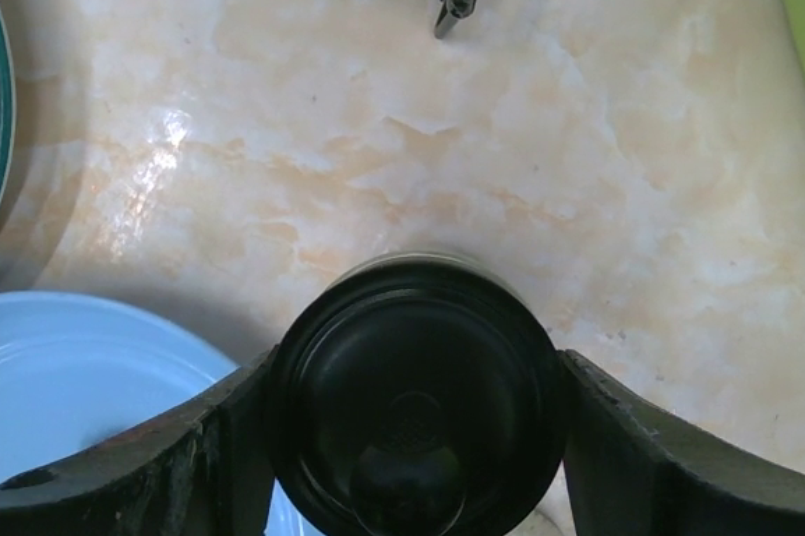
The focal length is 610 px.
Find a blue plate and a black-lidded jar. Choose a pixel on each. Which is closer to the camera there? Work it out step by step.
Blue plate: pixel (16, 376), depth ≈ 21.7 cm
Black-lidded jar: pixel (422, 404), depth ≈ 11.3 cm
Compare the depths: 11.3 < 21.7
Closer: black-lidded jar
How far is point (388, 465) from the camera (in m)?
0.100
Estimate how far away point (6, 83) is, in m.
0.196
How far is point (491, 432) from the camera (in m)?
0.116
